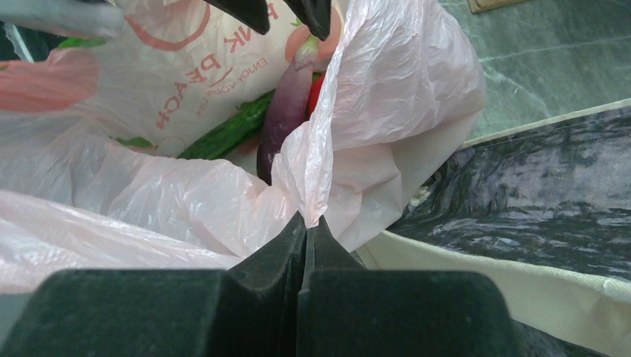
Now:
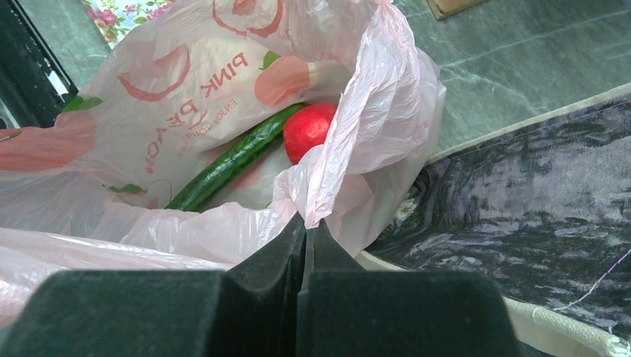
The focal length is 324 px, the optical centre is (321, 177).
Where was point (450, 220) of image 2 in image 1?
[471, 207]
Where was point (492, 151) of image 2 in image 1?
[526, 142]
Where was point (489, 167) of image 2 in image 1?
[522, 157]
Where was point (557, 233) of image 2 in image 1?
[600, 222]
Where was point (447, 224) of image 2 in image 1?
[468, 211]
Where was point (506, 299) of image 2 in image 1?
[566, 271]
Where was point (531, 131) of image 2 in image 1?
[575, 124]
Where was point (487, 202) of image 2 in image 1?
[517, 191]
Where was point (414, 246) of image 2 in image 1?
[437, 227]
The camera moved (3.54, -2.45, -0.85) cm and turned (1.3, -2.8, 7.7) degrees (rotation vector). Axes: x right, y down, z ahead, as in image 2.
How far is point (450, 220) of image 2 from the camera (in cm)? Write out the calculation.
In image 1: (471, 207)
Lens distortion: small
Without the rotation = (471, 207) rotated by (-1.3, 2.8, -7.7) degrees = (494, 193)
Shift in x = 494 - 450 = 44 px
Pixels from centre = 494 - 321 = 173 px
Depth = (focal length · move right - pixels from centre · move ahead) / shift = (324 · 3.54 - 173 · (-0.85)) / 44 = (1146.96 - (-147.05)) / 44 = 1294.01 / 44 = 29.4 cm
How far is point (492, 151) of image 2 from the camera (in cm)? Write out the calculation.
In image 1: (526, 142)
Lens distortion: small
Without the rotation = (526, 142) rotated by (-1.3, 2.8, -7.7) degrees = (542, 119)
Shift in x = 542 - 492 = 50 px
Pixels from centre = 542 - 321 = 221 px
Depth = (focal length · move right - pixels from centre · move ahead) / shift = (324 · 3.54 - 221 · (-0.85)) / 50 = (1146.96 - (-187.85)) / 50 = 1334.81 / 50 = 26.7 cm
